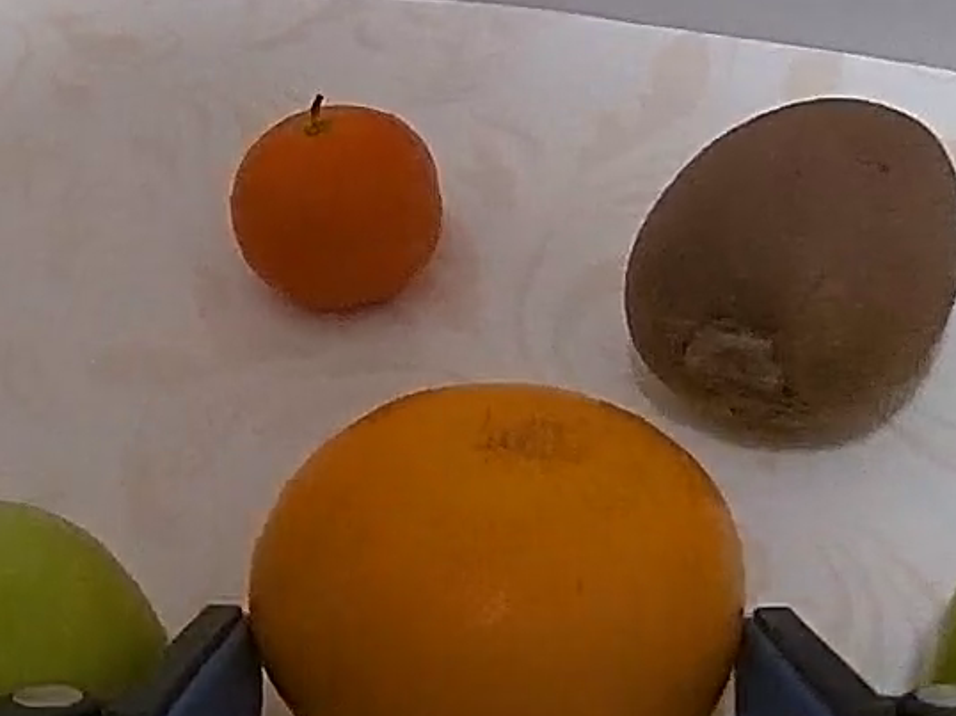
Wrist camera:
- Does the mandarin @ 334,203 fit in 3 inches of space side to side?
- Yes.
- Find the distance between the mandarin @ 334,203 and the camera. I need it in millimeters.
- About 217 millimeters.
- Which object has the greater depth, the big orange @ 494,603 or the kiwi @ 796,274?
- The kiwi.
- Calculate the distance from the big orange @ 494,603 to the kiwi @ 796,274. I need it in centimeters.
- About 8.3 centimeters.
